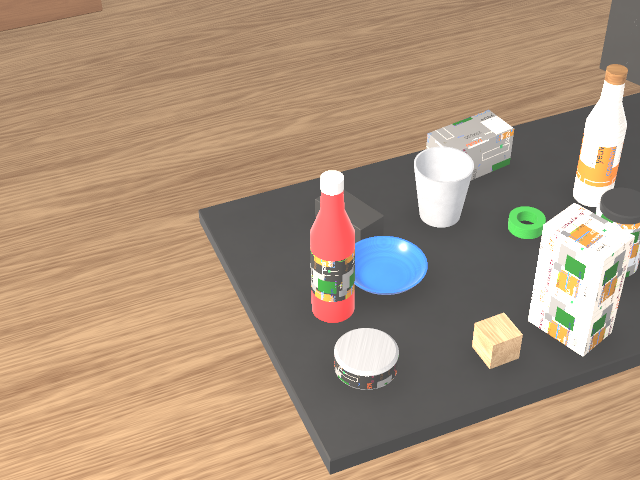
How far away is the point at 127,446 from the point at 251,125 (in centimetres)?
112.4

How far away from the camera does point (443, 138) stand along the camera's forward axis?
5.451 ft

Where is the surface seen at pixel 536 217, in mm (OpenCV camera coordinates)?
(330, -34, 1601)

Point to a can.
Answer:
(366, 358)

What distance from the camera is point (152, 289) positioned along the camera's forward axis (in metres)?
2.43

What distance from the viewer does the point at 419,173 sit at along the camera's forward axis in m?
1.55

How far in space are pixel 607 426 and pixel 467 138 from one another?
78.0cm

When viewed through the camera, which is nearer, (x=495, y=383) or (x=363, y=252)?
(x=495, y=383)

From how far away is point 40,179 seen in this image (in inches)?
108.30

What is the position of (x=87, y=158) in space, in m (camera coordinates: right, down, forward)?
(-0.623, -0.218, 2.818)

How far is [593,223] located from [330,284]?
35.1 centimetres

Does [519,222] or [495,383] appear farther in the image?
[519,222]

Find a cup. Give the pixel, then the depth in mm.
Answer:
(442, 195), 1556 mm

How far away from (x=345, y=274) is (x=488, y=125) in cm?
43.3

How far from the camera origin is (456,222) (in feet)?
5.30

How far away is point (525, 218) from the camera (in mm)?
1616

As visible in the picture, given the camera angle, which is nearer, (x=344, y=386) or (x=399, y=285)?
(x=344, y=386)

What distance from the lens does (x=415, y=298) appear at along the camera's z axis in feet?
4.90

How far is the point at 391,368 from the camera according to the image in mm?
1355
